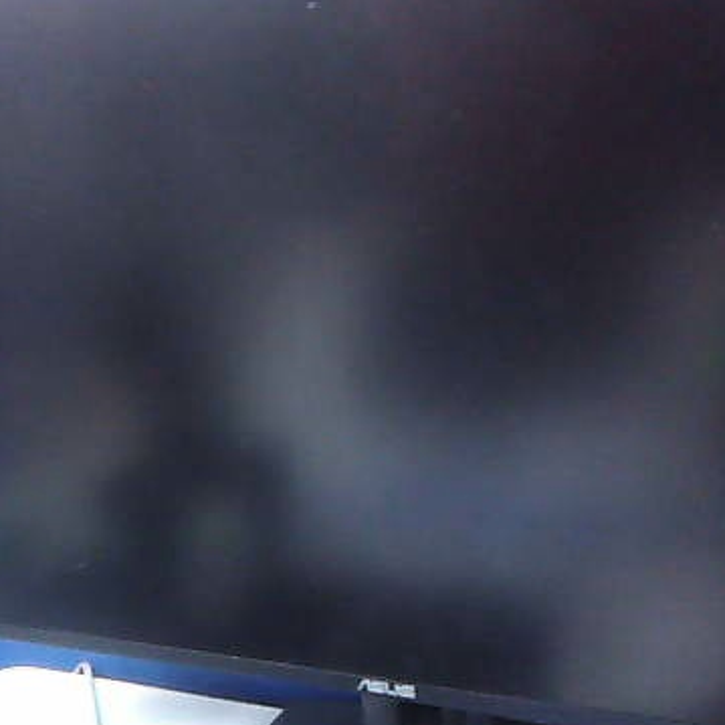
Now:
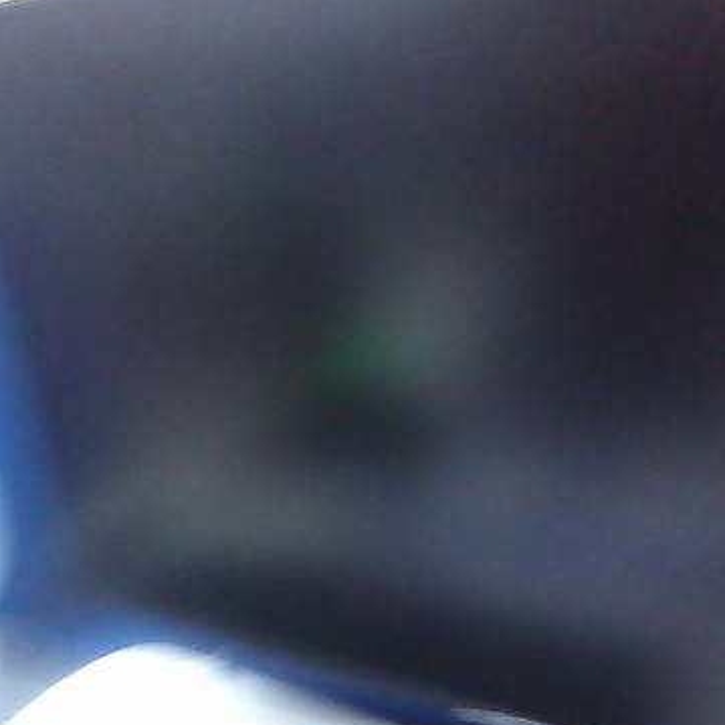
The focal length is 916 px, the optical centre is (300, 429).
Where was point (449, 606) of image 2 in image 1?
[305, 581]
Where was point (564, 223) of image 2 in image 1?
[365, 183]
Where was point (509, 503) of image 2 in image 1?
[349, 471]
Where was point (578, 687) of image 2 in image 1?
[436, 645]
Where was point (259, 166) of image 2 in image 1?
[55, 147]
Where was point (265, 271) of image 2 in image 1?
[77, 257]
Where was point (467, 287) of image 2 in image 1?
[280, 257]
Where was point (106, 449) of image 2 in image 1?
out of view
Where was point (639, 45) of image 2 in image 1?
out of view
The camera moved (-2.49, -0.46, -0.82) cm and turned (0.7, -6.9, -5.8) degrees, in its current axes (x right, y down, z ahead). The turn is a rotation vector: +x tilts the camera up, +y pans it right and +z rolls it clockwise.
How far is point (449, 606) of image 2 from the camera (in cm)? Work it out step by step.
Match in image 1: (305, 581)
Lens distortion: small
With the camera's turn undone = (305, 581) rotated by (-0.7, 6.9, 5.8) degrees = (400, 599)
Disparity in x = 400 - 449 = -49 px
Pixels from centre = 400 - 300 = 100 px
Depth = (focal length × move right - pixels from centre × move ahead) / disparity = (916 × (-2.49) - 100 × (-0.82)) / (-49) = (-2280.84 - (-82)) / (-49) = -2198.84 / (-49) = 44.9 cm
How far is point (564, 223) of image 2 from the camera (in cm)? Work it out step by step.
Match in image 1: (365, 183)
Lens distortion: small
With the camera's turn undone = (365, 183) rotated by (-0.7, 6.9, 5.8) degrees = (501, 204)
Disparity in x = 501 - 564 = -63 px
Pixels from centre = 501 - 300 = 201 px
Depth = (focal length × move right - pixels from centre × move ahead) / disparity = (916 × (-2.49) - 201 × (-0.82)) / (-63) = (-2280.84 - (-164.82)) / (-63) = -2116.02 / (-63) = 33.6 cm
